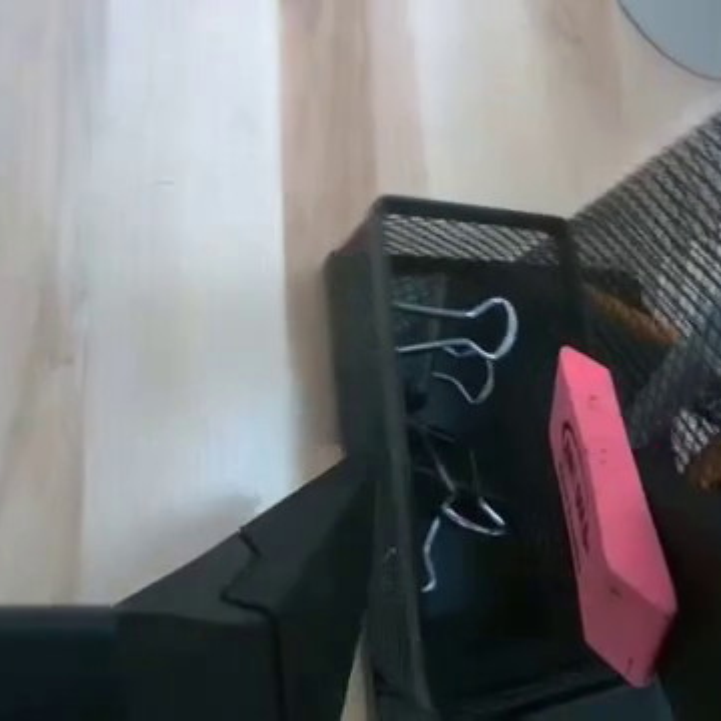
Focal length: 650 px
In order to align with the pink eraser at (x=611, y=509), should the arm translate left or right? right
